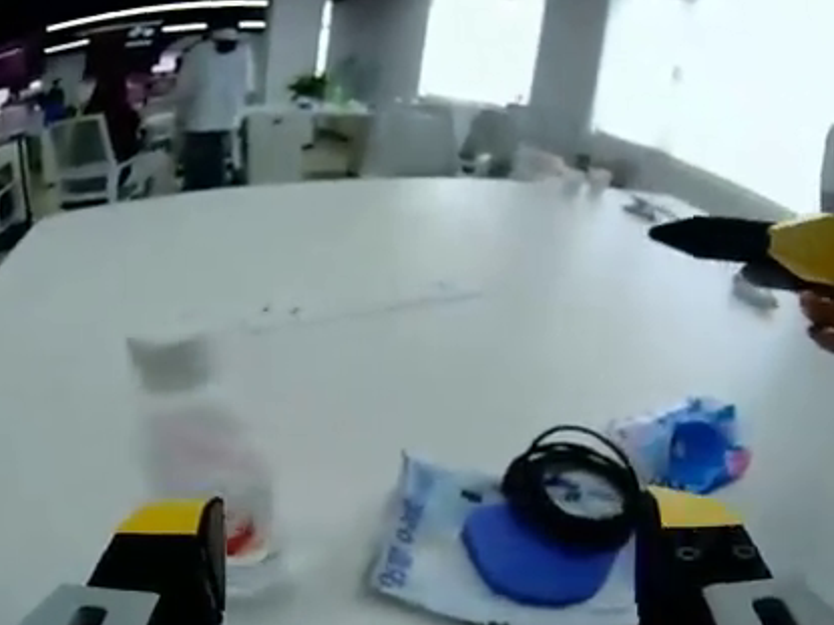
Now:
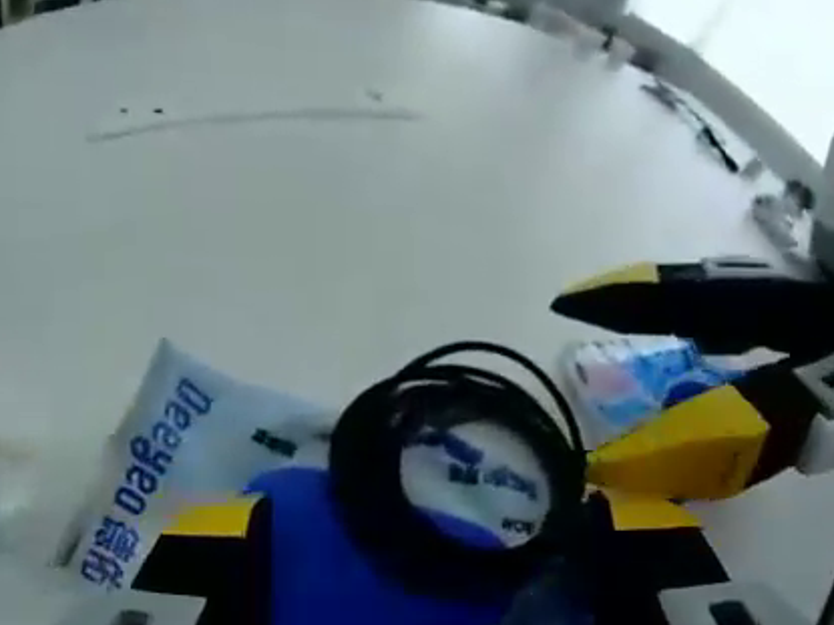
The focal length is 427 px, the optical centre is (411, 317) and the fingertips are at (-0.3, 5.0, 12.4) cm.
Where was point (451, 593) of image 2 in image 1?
[585, 550]
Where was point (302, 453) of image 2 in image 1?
[486, 499]
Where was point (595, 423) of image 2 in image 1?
[636, 457]
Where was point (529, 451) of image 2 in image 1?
[604, 478]
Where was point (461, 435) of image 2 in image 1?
[566, 477]
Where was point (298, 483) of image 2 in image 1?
[492, 512]
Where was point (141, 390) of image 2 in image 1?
[400, 475]
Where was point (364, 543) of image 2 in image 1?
[535, 533]
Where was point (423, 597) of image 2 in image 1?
[571, 554]
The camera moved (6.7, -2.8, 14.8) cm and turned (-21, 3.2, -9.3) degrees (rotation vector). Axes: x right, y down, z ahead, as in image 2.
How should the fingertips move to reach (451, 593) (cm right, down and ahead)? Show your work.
Match in image 1: (585, 550)
Lens distortion: too large to triangulate
Depth by eye ≈ 13.4 cm
Right of the camera ≈ 1.5 cm
Down from the camera ≈ 10.2 cm
Offset = (right, down, depth) - fingertips = (1.5, 10.2, 13.4) - (-0.3, 5.0, 12.4) = (1.8, 5.2, 1.0) cm
Between the fingers? no
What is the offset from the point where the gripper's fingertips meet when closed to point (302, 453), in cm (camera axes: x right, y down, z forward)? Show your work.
Match in image 1: (486, 499)
Lens distortion: too large to triangulate
Depth by eye ≈ 15.6 cm
Right of the camera ≈ -4.2 cm
Down from the camera ≈ 5.3 cm
Offset = (right, down, depth) - fingertips = (-4.2, 5.3, 15.6) - (-0.3, 5.0, 12.4) = (-3.9, 0.3, 3.2) cm
Between the fingers? no
